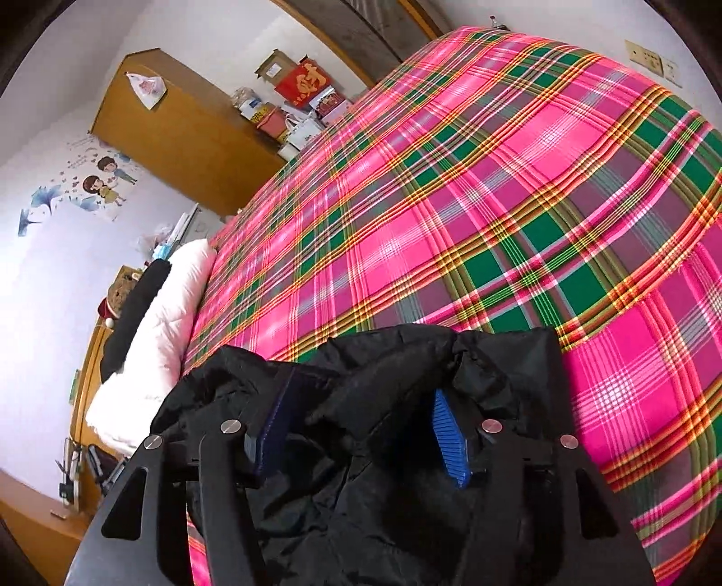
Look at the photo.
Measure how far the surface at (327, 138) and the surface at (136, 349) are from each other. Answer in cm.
about 97.5 cm
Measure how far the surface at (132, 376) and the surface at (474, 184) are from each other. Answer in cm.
about 107.3 cm
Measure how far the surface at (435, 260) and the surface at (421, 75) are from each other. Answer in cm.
about 60.1 cm
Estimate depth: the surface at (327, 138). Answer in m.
about 0.790 m
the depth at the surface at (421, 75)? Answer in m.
about 0.540 m
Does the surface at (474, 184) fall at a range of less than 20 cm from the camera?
no
